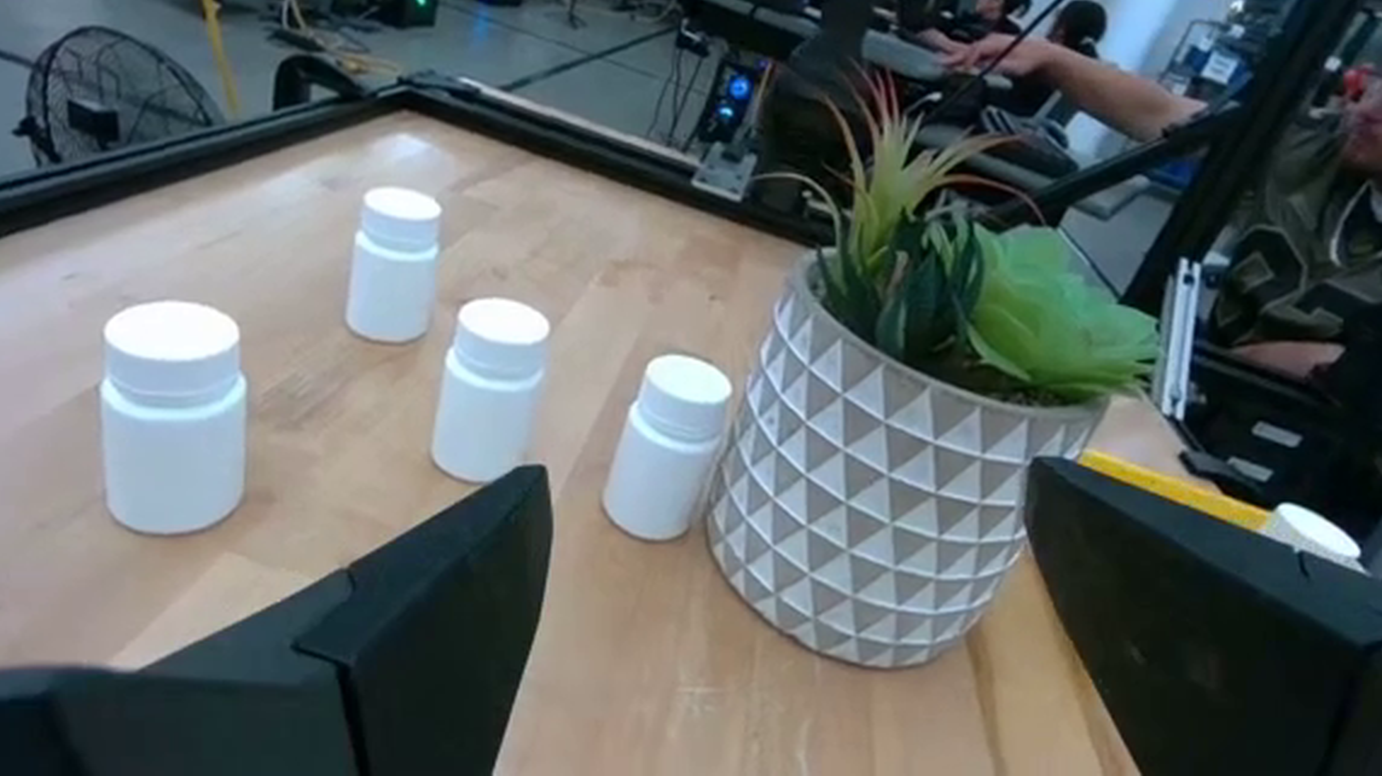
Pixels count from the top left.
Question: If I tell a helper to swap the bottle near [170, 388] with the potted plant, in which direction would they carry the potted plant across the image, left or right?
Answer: left

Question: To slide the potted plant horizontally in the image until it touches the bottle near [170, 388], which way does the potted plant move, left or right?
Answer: left

